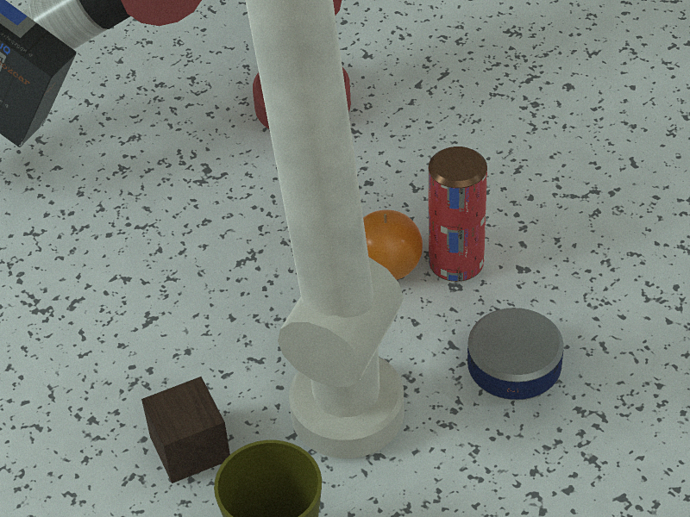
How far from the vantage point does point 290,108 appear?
1085 millimetres

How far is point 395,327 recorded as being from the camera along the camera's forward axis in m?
1.446

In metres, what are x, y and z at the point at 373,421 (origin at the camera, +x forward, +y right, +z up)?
(1.330, 0.024, -0.140)

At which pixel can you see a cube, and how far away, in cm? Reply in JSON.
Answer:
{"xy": [186, 429], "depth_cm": 130.8}

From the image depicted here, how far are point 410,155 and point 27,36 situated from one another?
0.516 meters

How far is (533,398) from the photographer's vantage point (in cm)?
138.3

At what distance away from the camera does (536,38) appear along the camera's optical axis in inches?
67.70

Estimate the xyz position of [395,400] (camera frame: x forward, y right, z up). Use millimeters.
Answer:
(1345, 44, -123)

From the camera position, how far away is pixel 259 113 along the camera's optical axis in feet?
5.354

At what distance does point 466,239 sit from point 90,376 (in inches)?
14.43

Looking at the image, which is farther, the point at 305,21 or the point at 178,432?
the point at 178,432

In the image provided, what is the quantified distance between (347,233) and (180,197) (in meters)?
0.431

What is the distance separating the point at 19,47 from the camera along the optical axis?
1185 millimetres

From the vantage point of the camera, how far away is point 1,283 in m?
1.504

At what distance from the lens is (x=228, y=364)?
1.425 meters

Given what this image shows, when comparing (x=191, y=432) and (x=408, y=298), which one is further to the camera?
(x=408, y=298)

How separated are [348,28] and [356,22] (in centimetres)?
1.2

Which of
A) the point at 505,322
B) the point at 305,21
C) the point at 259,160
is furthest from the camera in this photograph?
the point at 259,160
